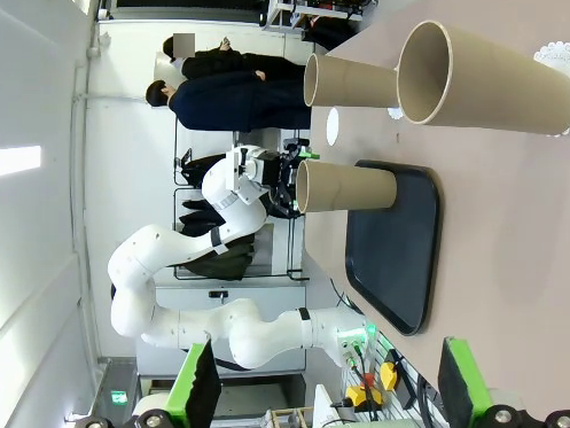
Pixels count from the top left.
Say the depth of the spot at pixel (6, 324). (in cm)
Roughly 242 cm from the viewpoint.
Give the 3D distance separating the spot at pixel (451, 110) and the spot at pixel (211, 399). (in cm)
Somewhere around 26 cm.
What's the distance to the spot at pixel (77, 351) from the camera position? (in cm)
About 378 cm.
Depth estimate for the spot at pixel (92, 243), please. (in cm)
Estimated at 434 cm.
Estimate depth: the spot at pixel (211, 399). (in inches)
5 in from the camera.
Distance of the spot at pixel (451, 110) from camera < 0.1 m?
no
